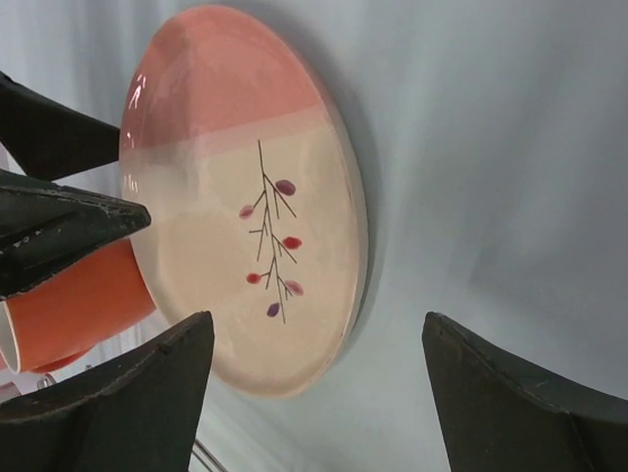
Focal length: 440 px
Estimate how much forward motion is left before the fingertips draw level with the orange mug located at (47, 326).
6.2 cm
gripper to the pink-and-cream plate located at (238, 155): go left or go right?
left
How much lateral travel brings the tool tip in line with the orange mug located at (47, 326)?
16.9 cm to the left
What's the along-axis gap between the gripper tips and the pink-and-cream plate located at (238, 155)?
10.6 cm
